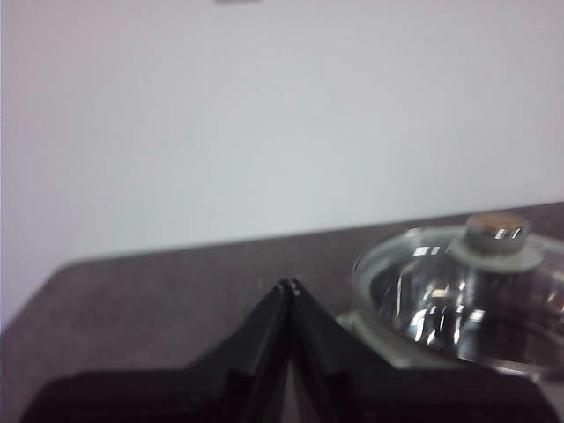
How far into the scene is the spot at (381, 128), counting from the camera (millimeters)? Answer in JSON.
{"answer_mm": 805}

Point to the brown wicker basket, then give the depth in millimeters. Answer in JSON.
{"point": null, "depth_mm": null}

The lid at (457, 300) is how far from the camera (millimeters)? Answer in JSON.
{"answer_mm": 430}

